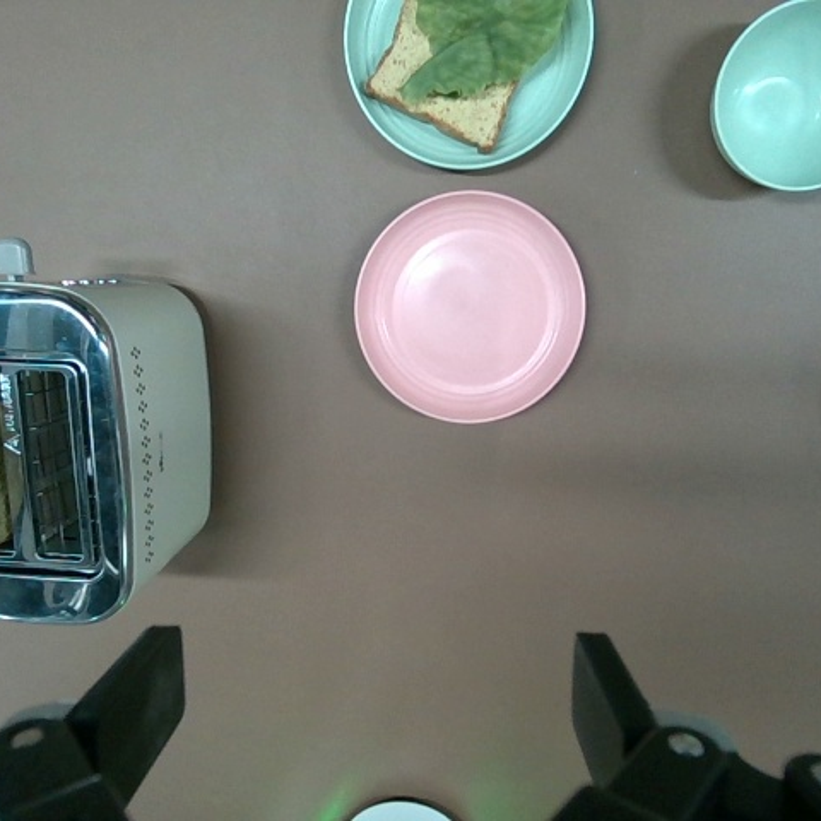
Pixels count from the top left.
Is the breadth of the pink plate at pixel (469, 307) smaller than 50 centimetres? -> Yes.
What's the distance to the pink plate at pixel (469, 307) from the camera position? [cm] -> 59.1
